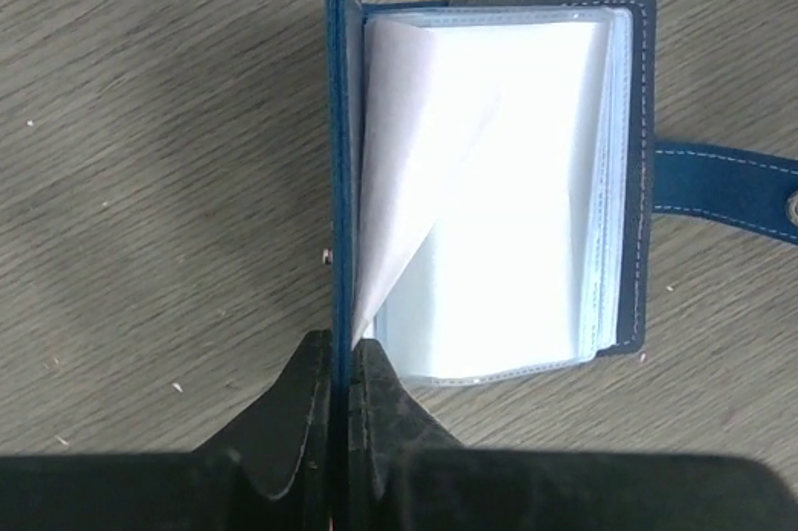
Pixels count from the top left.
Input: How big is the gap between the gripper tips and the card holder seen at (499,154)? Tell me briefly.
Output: Approximately 6.3 cm.
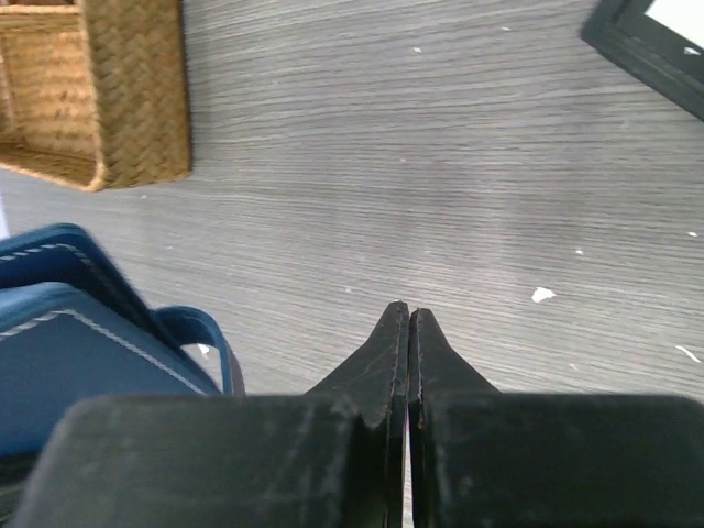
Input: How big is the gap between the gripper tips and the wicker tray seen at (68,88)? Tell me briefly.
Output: Approximately 40.3 cm.
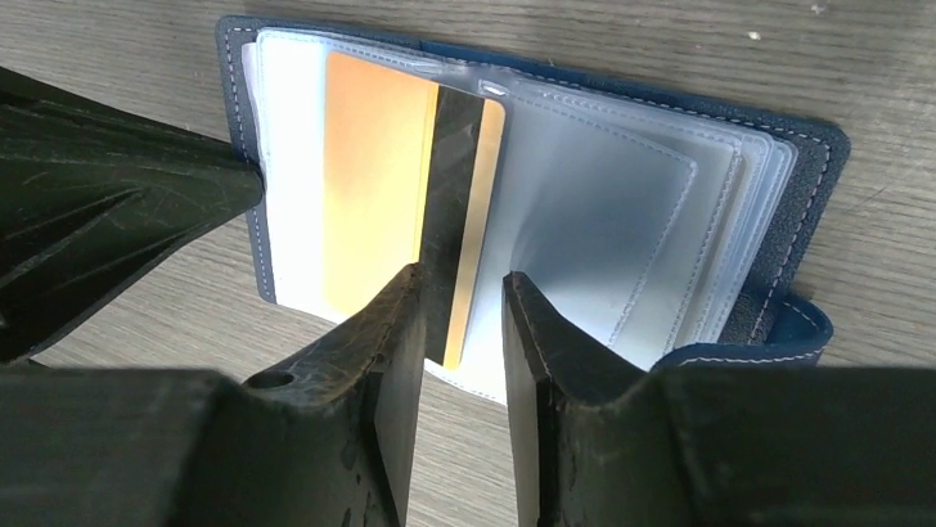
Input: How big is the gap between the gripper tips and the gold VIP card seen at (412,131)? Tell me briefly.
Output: Approximately 4.2 cm.
